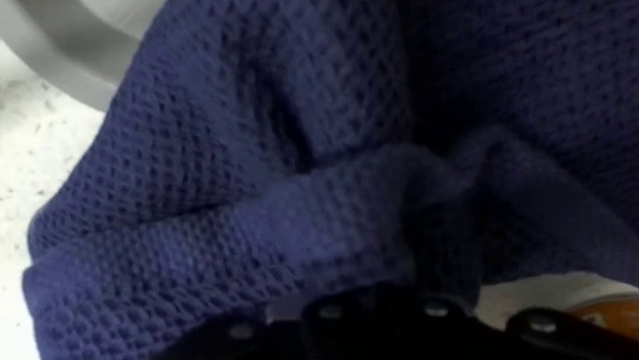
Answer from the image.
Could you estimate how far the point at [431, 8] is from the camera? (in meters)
about 0.155 m
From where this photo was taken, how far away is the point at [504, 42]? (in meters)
about 0.159 m
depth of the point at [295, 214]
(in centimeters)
about 13.5 cm
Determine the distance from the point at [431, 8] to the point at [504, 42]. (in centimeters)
about 1.9 cm
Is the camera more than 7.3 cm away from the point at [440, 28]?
yes
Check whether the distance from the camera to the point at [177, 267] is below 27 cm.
yes
